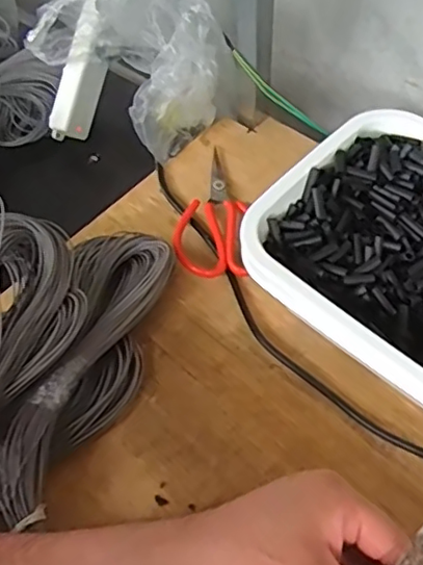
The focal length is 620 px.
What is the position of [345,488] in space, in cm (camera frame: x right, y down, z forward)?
(7.3, 11.1, 35.2)

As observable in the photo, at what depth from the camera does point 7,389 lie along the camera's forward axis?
0.452m

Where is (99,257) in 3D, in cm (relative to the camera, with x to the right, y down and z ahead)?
(-9.9, -2.3, 55.0)

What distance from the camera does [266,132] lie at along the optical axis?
2.160ft

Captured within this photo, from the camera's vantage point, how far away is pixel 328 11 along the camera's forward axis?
1.952ft

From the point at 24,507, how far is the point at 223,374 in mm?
172

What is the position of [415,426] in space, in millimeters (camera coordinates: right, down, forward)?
(150, 105, 472)

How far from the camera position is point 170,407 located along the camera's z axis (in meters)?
0.493

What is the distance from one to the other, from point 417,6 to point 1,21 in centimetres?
54.7

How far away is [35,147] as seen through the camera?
728mm

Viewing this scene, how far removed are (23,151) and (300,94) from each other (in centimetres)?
33.1

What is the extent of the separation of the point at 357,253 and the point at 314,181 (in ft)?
0.225

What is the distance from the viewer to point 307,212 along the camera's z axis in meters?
0.498

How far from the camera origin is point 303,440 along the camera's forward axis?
0.471 meters

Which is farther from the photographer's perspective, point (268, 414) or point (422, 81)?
point (422, 81)

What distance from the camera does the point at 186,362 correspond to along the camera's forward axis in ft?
1.687

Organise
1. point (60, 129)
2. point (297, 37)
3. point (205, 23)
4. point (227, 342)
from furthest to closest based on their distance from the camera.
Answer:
point (60, 129), point (297, 37), point (205, 23), point (227, 342)

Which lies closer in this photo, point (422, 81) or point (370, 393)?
point (370, 393)

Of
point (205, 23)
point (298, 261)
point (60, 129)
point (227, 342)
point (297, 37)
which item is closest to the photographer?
point (298, 261)

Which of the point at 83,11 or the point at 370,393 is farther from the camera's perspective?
the point at 83,11

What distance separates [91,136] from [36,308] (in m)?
0.335

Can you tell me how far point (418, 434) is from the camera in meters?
0.470

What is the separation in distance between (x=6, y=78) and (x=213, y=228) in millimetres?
342
